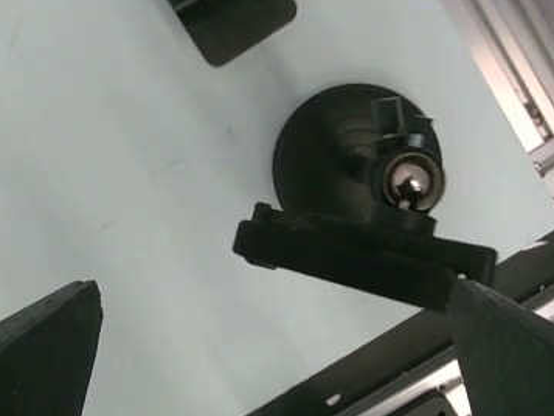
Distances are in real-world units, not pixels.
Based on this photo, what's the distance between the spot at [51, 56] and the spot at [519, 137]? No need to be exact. ~13 inches
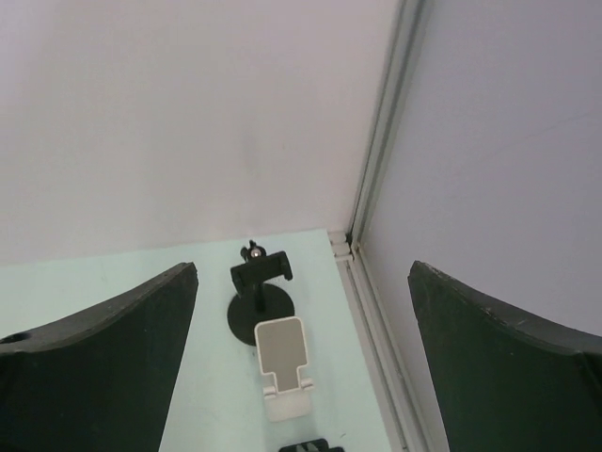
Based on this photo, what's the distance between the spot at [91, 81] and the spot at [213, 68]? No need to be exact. ~6 inches
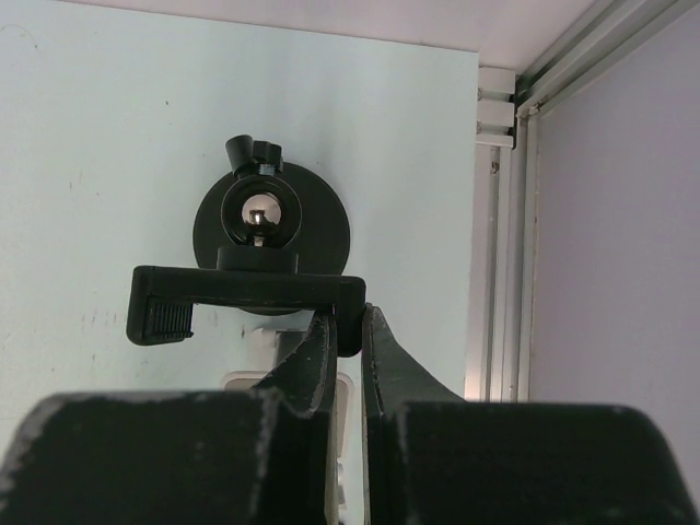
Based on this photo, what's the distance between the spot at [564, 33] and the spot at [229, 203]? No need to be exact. ~12 inches
